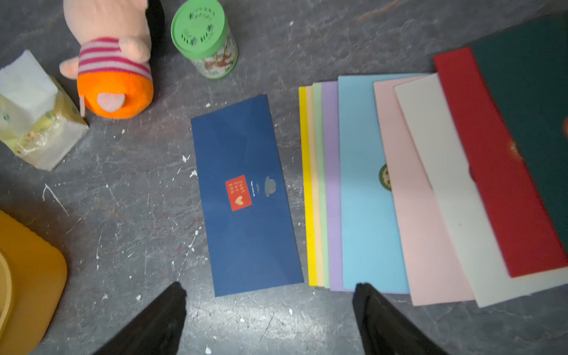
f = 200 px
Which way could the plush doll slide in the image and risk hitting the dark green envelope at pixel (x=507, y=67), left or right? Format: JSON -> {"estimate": "right"}
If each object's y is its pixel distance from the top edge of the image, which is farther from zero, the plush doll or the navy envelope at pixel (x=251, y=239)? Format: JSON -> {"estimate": "the navy envelope"}
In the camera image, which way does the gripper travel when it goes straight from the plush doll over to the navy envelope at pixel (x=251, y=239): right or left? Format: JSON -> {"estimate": "right"}
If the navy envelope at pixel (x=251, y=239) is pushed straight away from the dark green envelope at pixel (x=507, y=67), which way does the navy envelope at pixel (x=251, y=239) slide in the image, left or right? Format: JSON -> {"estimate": "left"}
